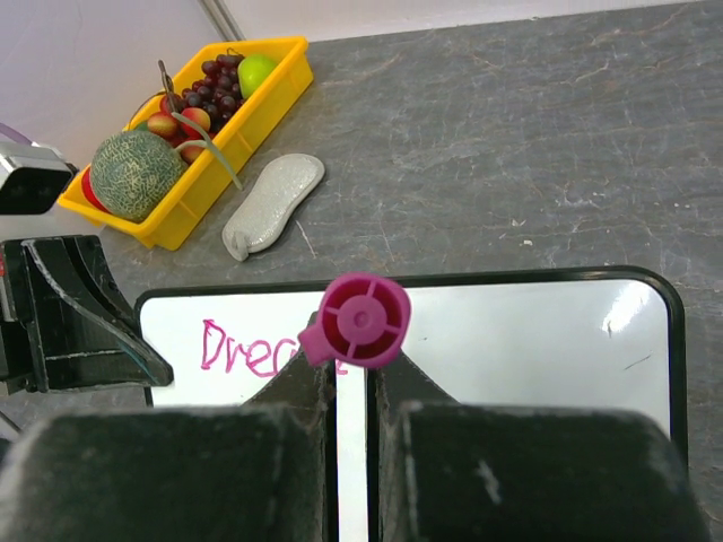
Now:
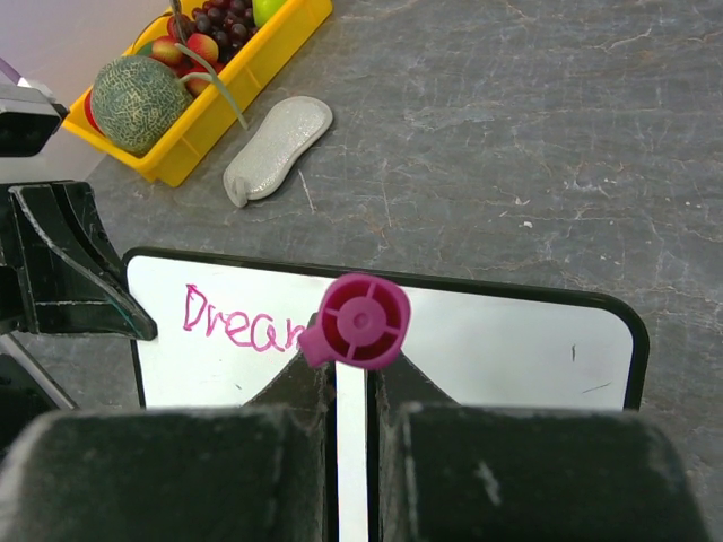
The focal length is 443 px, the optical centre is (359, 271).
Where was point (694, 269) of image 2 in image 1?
[696, 263]
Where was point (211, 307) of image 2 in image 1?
[230, 340]
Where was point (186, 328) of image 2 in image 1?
[205, 366]
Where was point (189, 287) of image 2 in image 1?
[206, 322]
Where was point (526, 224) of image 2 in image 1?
[526, 242]
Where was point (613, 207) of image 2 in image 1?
[607, 216]
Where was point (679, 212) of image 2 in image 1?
[670, 214]
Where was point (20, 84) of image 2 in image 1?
[33, 145]
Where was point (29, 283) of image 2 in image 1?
[40, 338]
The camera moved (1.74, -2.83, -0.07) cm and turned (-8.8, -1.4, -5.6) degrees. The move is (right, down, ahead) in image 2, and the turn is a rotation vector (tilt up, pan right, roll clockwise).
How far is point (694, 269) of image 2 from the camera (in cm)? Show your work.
In image 1: (696, 263)
Lens distortion: small
With the camera's turn undone = (696, 263) rotated by (8.8, 1.4, 5.6) degrees = (719, 228)
Parallax in y = 228 - 269 = -41 px
Pixels from centre = 228 - 271 = -43 px
Depth = (focal length × move down - pixels from centre × move ahead) / parallax = (443 × (-2.83) - (-43) × (-0.07)) / (-41) = (-1253.69 - 3.01) / (-41) = -1256.7 / (-41) = 30.7 cm
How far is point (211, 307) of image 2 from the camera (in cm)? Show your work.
In image 1: (230, 340)
Lens distortion: small
With the camera's turn undone = (230, 340) rotated by (8.8, 1.4, 5.6) degrees = (240, 259)
Parallax in y = 259 - 307 = -48 px
Pixels from centre = 259 - 271 = -12 px
Depth = (focal length × move down - pixels from centre × move ahead) / parallax = (443 × (-2.83) - (-12) × (-0.07)) / (-48) = (-1253.69 - 0.84) / (-48) = -1254.53 / (-48) = 26.1 cm
